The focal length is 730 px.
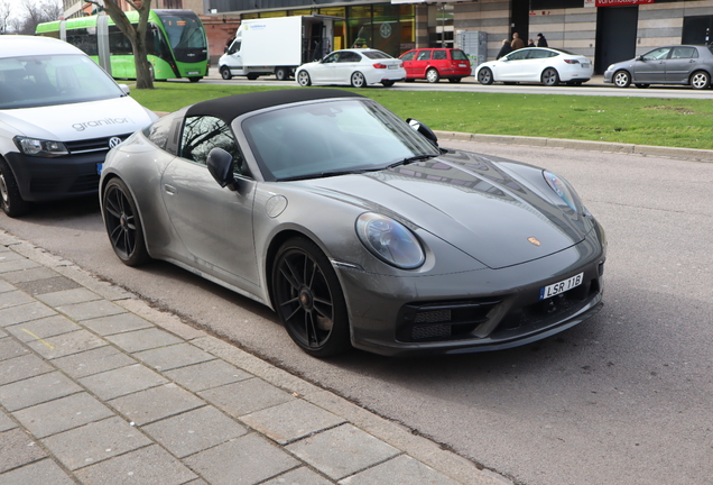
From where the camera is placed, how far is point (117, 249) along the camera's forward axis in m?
6.12

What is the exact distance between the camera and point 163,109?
67.0 ft

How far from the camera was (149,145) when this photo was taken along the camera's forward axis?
565 centimetres

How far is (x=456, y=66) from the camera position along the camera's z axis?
31.0m

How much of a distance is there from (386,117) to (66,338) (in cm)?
260

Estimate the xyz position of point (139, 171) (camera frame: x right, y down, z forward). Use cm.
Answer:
(-165, -54, 557)

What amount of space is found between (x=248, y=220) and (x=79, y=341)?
46.1 inches

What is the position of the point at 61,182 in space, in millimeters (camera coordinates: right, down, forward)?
(-3080, -625, 7652)

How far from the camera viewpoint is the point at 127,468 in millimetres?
2775

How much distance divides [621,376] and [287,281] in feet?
6.01

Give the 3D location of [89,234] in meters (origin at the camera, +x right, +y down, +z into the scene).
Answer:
(-2.65, -0.08, 7.27)

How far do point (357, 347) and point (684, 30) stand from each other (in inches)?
1232

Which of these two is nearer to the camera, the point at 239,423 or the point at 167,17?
the point at 239,423

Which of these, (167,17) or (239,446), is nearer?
(239,446)

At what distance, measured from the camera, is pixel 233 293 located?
17.3 feet

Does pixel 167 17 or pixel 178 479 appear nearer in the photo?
pixel 178 479

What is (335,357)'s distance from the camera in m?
4.03

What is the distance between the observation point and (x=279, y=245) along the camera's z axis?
415cm

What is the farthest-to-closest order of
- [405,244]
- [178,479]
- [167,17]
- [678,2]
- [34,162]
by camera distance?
[167,17], [678,2], [34,162], [405,244], [178,479]

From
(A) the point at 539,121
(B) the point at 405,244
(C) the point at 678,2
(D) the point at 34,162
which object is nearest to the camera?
(B) the point at 405,244

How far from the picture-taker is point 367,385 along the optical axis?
3711 mm

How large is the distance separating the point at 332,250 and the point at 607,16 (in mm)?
32871

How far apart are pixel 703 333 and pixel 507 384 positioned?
51.8 inches
